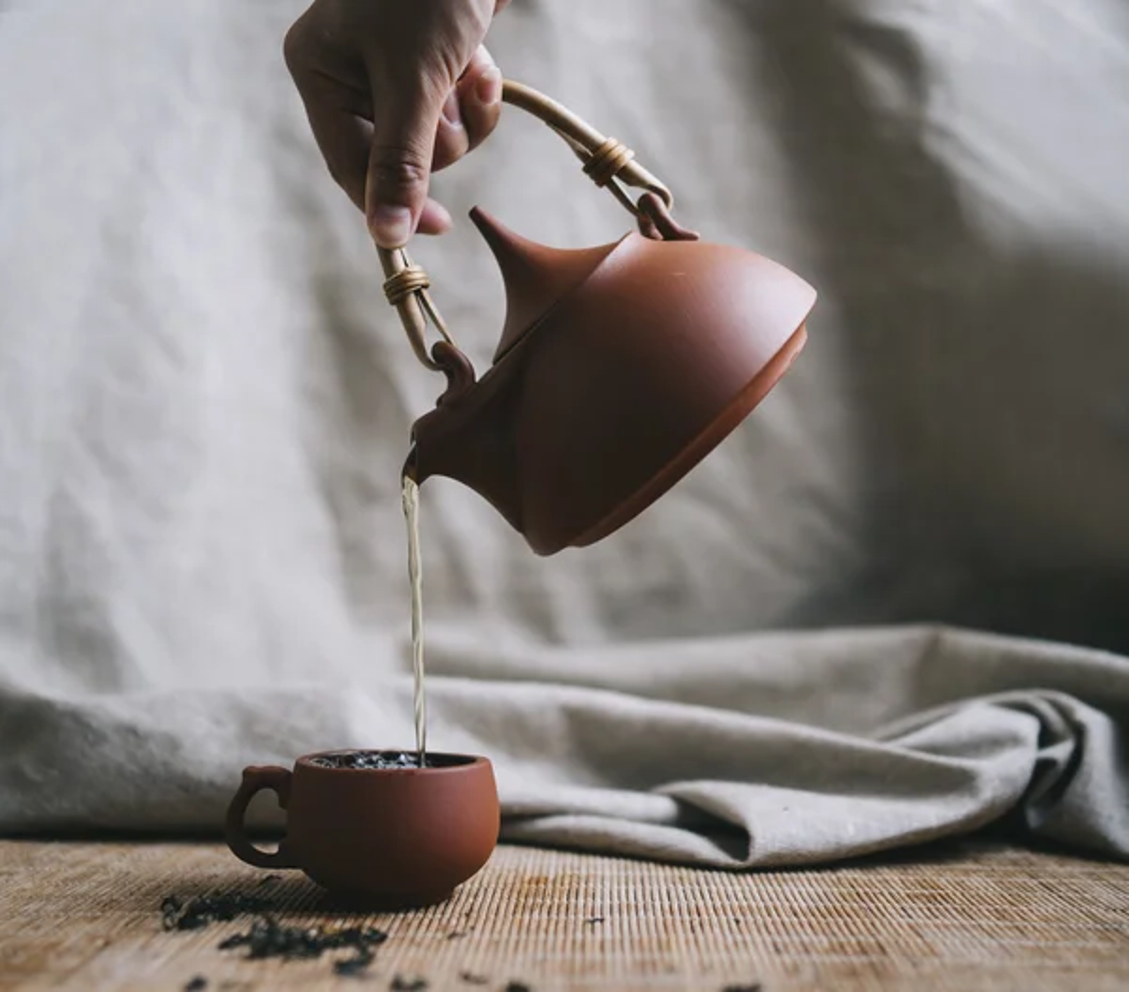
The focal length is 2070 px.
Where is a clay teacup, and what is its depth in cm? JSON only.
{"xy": [377, 825], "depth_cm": 70.0}
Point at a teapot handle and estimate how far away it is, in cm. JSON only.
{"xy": [595, 166], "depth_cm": 74.8}
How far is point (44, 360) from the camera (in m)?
0.977
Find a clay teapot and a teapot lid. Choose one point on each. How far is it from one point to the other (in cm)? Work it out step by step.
Clay teapot: pixel (599, 360), depth: about 66.3 cm
Teapot lid: pixel (533, 275), depth: about 69.6 cm
Offset in the image plane: about 3.7 cm
Depth offset = 69.6 - 66.3 = 3.3 cm
Straight-line distance = sqrt(offset in the image plane^2 + depth offset^2) = sqrt(3.7^2 + 3.3^2) = 5.0 cm
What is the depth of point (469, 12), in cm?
72.0
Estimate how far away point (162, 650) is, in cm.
97.1
